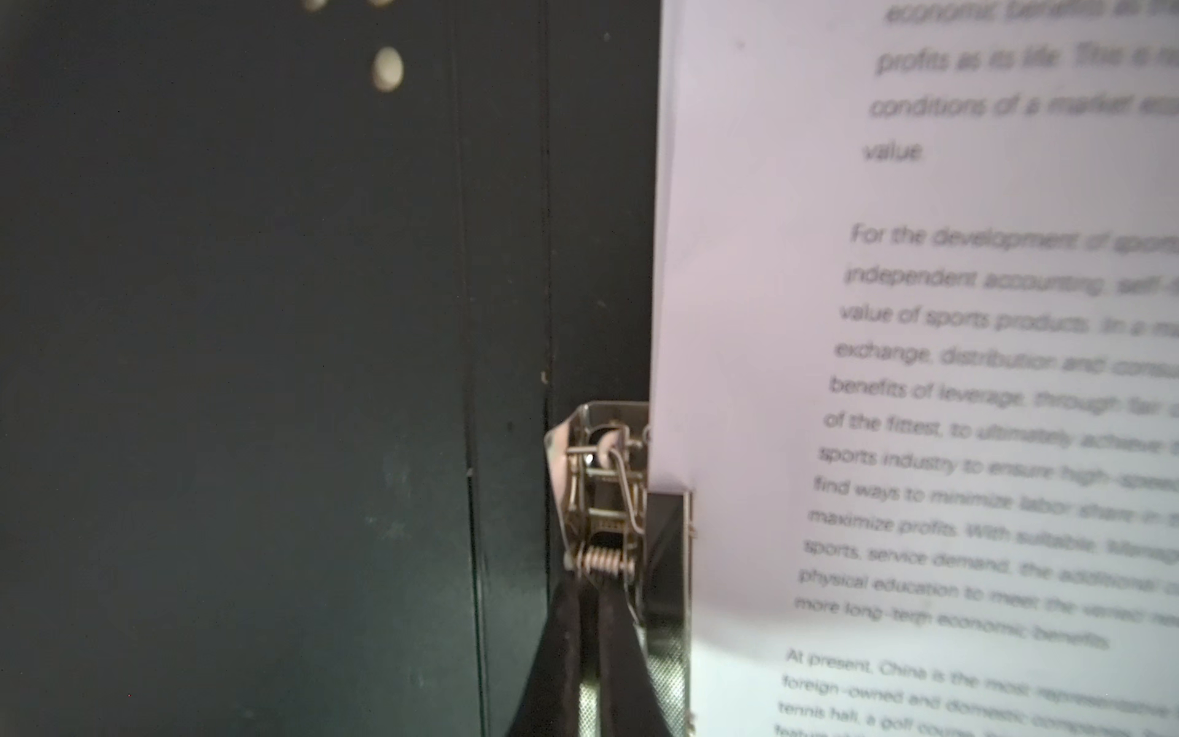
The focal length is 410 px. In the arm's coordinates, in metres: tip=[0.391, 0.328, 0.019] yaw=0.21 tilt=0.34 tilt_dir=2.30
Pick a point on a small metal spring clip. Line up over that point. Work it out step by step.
Small metal spring clip: pixel (607, 486)
Spot straight below the gripper: (587, 579)
Offset right in the picture ≈ 0.006 m
Offset up in the picture ≈ 0.026 m
Picture right, in the arm's axes = (cos(yaw), sin(yaw)) = (cos(0.21), sin(0.21)) = (0.978, 0.208)
Picture up, in the arm's axes = (-sin(yaw), cos(yaw)) = (-0.208, 0.978)
Move = offset right · picture right + offset up · picture up = 0.006 · (0.978, 0.208) + 0.026 · (-0.208, 0.978) = (0.000, 0.027) m
New position = tip + move = (0.391, 0.328) + (0.000, 0.027) = (0.391, 0.355) m
Length of the move = √(0.000² + 0.027²) = 0.027 m
Lined up before the move (within 0.02 m)? 0.027 ≥ 0.02, so no
